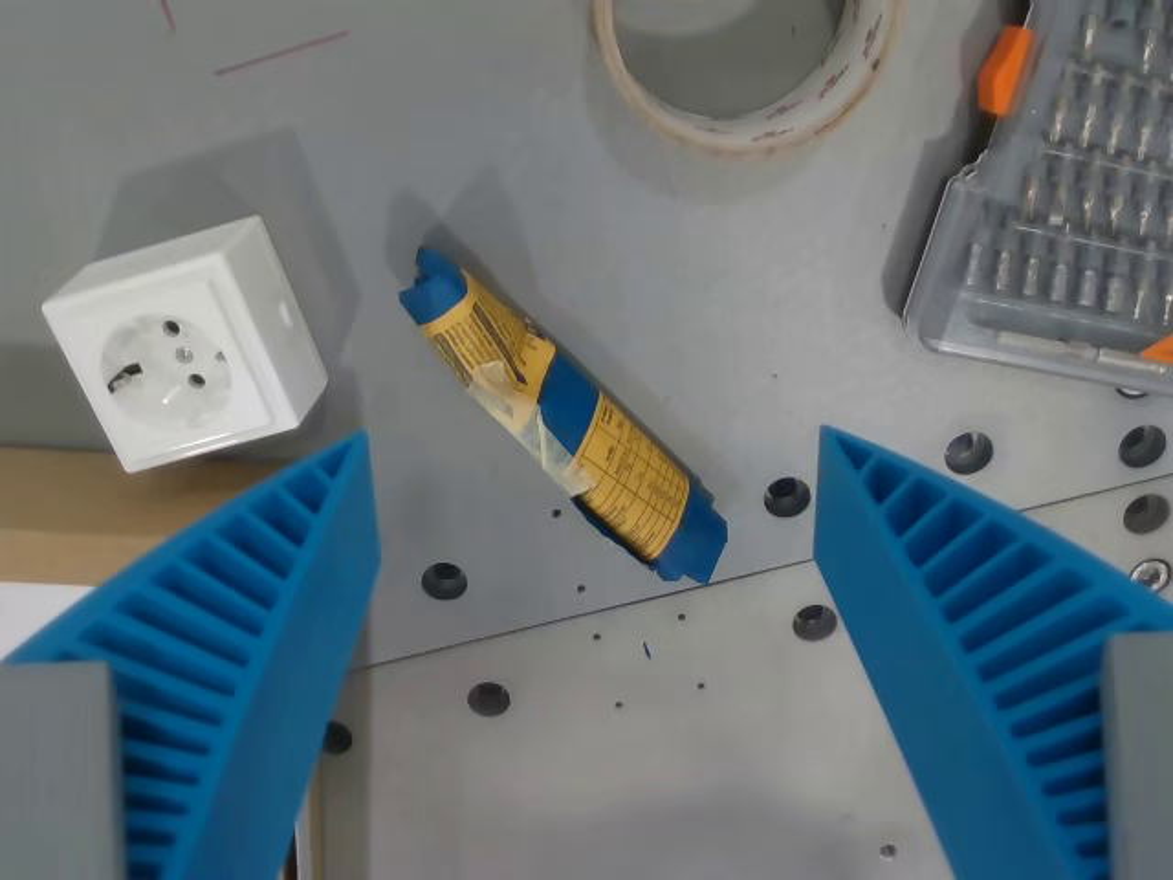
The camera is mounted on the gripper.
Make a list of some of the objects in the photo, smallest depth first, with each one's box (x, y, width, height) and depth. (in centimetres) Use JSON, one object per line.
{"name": "masking tape roll", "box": [594, 0, 310, 156], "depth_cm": 32.5}
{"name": "white power socket", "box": [42, 216, 284, 255], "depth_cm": 36.0}
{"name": "screwdriver bit set", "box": [905, 0, 268, 394], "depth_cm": 37.1}
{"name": "cardboard box", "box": [0, 447, 280, 138], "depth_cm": 37.4}
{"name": "blue and yellow wrapper", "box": [400, 249, 328, 334], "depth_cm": 39.1}

